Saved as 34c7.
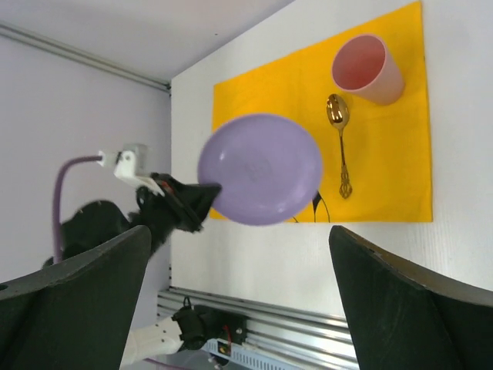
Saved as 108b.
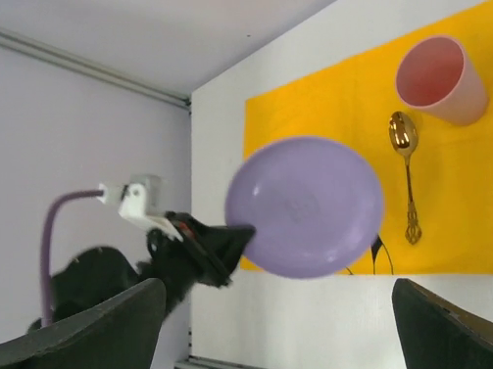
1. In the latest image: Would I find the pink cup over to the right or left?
Right.
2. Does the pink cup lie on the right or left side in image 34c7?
Right.
